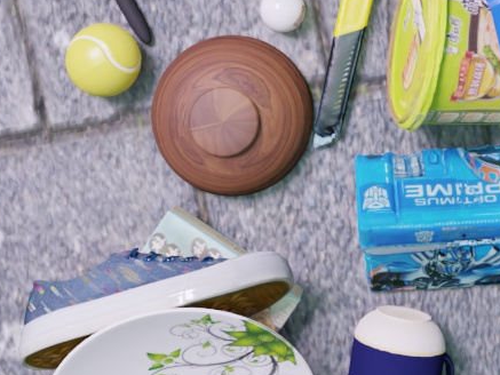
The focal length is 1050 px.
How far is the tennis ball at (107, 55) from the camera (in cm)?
92.7
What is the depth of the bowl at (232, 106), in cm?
92.5
